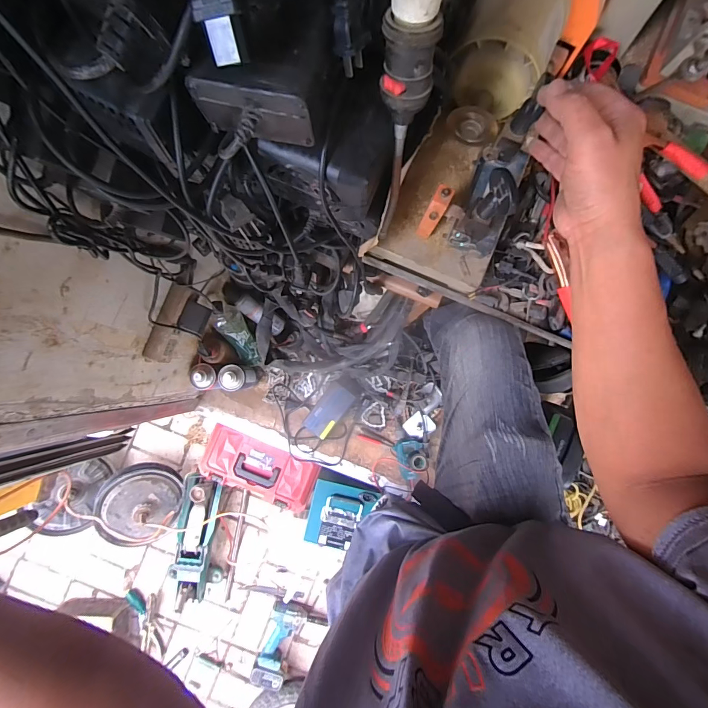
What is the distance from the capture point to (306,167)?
12.11 inches

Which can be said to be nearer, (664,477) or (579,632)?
(579,632)

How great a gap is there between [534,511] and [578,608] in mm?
208

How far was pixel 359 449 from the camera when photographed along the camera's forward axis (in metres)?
1.033

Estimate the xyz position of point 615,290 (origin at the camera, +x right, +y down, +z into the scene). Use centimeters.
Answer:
(20.6, -5.0, 29.2)

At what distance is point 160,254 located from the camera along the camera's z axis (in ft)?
1.651

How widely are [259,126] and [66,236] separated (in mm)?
238

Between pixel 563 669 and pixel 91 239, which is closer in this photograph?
pixel 563 669

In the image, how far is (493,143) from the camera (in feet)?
1.376

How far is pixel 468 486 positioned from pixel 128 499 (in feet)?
3.751

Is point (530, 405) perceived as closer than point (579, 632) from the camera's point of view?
No

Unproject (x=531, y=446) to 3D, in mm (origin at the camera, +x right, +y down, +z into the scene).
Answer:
(224, 117, 467)

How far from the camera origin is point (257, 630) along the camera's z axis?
1.296 m

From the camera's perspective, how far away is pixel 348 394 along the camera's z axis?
3.286 ft

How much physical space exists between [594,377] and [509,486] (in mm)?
215

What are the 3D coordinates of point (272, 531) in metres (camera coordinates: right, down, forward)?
(-0.290, 0.630, 1.313)

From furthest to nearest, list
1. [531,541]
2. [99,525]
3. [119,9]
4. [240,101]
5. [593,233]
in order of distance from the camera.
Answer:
[99,525]
[531,541]
[593,233]
[240,101]
[119,9]

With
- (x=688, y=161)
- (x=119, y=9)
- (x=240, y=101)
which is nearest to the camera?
(x=119, y=9)

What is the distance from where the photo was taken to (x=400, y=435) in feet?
3.376

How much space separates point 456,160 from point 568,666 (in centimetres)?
50.1

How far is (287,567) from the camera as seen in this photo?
1314 millimetres

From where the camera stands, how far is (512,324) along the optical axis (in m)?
0.532

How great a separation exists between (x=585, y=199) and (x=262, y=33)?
25.3 cm
